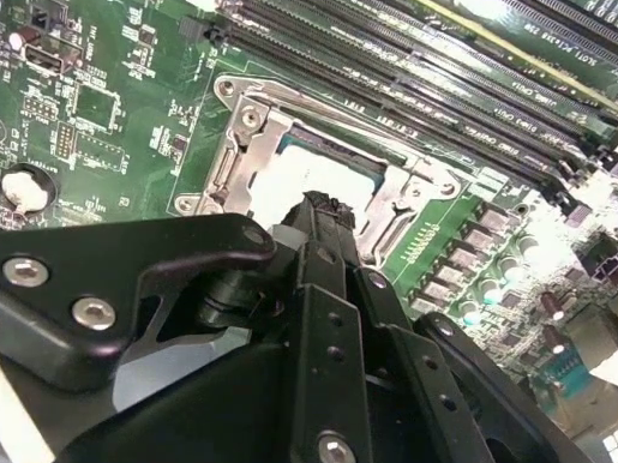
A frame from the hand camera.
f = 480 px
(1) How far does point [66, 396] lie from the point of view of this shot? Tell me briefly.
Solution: Approximately 66 mm.
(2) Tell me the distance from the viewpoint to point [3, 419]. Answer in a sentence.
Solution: It's about 64 mm away.
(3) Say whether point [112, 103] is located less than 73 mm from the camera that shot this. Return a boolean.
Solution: False
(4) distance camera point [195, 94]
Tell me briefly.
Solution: Depth: 178 mm.
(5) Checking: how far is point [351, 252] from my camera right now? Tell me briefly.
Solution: About 137 mm from the camera.
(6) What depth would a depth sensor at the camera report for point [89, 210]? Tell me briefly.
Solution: About 210 mm.
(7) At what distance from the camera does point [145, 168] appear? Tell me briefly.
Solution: Approximately 197 mm.
